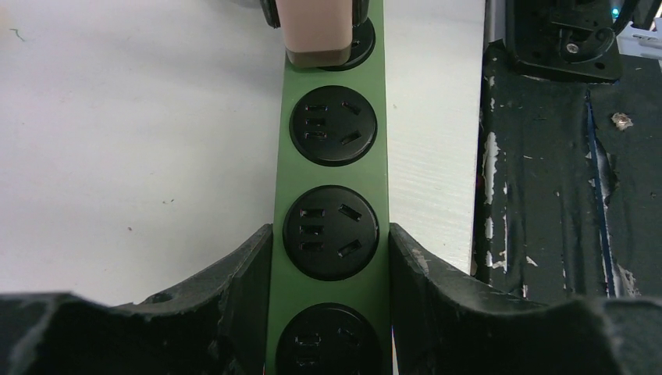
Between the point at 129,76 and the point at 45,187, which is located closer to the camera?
the point at 45,187

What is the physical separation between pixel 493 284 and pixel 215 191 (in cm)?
15.0

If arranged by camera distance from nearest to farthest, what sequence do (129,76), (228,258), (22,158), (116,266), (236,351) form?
1. (236,351)
2. (228,258)
3. (116,266)
4. (22,158)
5. (129,76)

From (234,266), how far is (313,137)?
0.065m

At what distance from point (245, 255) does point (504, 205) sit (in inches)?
5.61

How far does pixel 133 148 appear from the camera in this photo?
19.1 cm

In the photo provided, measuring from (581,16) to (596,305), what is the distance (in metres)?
0.275

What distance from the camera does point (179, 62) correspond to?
0.218 m

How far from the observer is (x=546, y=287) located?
0.163 metres

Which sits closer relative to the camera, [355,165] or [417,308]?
[417,308]

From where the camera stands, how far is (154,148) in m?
0.191

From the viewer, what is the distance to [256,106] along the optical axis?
0.674 ft

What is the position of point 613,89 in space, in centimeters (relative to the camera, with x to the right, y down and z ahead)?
(17.7, -6.3, 21.3)

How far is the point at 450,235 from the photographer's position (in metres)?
0.175

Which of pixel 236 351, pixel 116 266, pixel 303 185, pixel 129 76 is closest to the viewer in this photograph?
pixel 236 351

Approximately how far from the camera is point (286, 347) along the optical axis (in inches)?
4.52

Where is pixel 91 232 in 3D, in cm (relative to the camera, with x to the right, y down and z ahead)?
(-12.4, 2.2, 16.9)

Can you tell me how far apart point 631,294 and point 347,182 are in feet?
0.489

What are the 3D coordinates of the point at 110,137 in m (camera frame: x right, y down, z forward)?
(-0.130, -0.030, 0.193)

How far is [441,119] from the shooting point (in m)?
0.206

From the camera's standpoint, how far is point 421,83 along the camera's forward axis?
0.217m

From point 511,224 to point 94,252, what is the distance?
213 mm

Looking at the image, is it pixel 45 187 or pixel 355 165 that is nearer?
pixel 355 165
